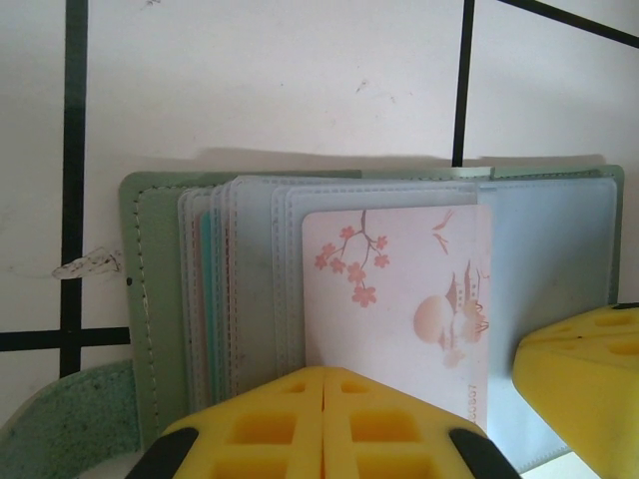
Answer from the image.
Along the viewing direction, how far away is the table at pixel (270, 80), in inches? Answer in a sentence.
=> It's 3.7 inches away.
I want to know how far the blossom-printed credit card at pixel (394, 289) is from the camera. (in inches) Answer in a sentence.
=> It's roughly 3.8 inches from the lens.
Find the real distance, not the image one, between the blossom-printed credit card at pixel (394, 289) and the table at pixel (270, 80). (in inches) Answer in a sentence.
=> The distance is about 2.3 inches.
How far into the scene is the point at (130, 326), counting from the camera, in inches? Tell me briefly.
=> Close to 3.4 inches.
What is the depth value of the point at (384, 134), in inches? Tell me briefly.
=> 4.3 inches or so.
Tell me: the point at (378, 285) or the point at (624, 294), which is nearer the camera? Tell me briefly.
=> Going with the point at (378, 285).
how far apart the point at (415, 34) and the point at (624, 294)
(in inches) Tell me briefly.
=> Estimated: 5.1 inches.
